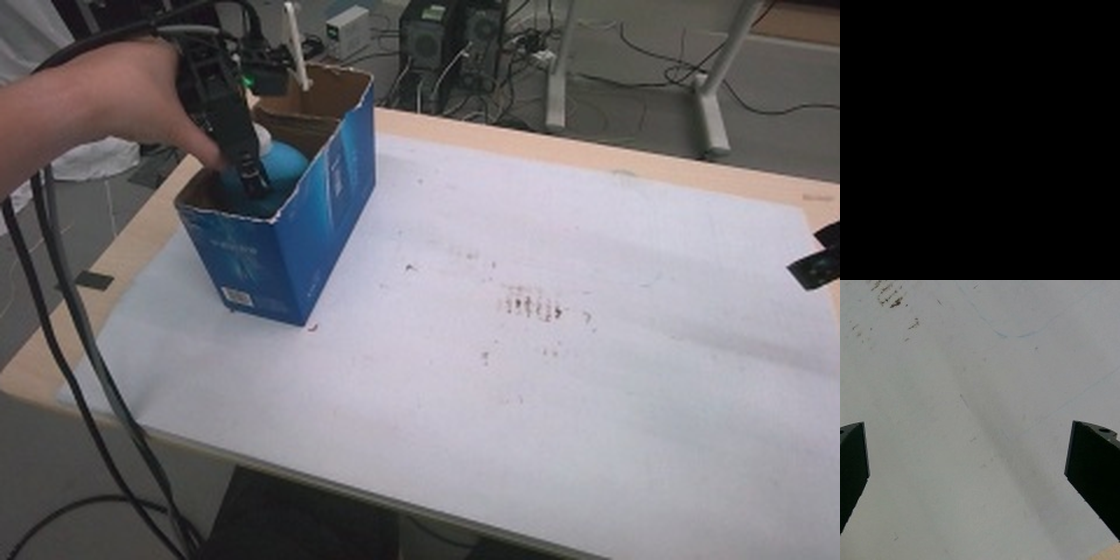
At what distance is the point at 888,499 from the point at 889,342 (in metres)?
0.167

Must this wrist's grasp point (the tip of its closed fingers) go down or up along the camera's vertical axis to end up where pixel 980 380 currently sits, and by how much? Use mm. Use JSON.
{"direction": "up", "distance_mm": 47}

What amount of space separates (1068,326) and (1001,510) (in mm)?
185

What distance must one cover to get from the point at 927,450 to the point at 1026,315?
165 millimetres

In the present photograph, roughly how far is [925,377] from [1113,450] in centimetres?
20.5

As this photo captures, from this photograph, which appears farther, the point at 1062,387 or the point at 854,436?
the point at 1062,387

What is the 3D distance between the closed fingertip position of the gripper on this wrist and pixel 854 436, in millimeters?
45

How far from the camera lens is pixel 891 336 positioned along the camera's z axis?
0.857 feet

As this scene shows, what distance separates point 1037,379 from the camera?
0.828 ft

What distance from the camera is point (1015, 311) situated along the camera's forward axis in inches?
10.11

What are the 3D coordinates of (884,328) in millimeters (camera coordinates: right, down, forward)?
(-103, -100, 262)

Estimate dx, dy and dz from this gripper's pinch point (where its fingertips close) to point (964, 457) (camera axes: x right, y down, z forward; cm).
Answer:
(-0.7, 2.9, 13.8)

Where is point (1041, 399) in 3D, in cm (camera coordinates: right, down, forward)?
(5.6, -1.9, 25.1)

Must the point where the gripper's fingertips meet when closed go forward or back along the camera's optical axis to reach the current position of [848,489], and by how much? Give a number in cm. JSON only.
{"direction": "back", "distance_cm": 3.2}

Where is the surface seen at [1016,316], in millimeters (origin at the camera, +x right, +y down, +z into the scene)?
(35, -101, 256)

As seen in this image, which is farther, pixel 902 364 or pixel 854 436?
pixel 902 364

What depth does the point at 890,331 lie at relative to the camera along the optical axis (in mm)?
262

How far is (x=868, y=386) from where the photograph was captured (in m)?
0.259

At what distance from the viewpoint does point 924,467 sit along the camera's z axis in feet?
0.826

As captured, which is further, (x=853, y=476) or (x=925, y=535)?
(x=925, y=535)

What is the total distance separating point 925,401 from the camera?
256 millimetres

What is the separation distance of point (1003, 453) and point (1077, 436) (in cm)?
14.8

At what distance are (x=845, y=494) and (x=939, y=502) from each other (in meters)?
0.181

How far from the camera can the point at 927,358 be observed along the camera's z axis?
10.16 inches

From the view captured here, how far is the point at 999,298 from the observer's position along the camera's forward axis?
258 millimetres
